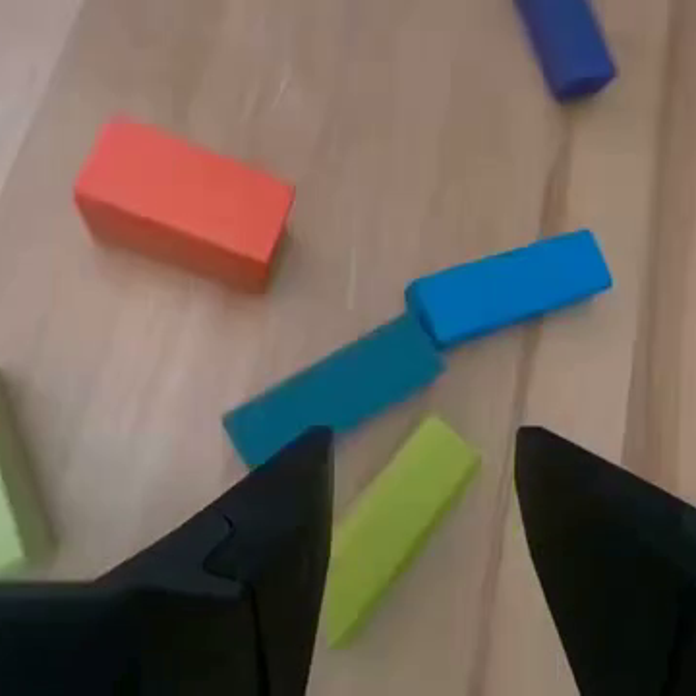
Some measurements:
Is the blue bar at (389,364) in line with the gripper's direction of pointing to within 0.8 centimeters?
No
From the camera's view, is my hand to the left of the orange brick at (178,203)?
No
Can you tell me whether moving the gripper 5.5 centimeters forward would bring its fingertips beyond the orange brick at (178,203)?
No
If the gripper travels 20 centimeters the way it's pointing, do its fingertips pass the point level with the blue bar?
Yes
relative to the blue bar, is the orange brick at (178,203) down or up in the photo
up
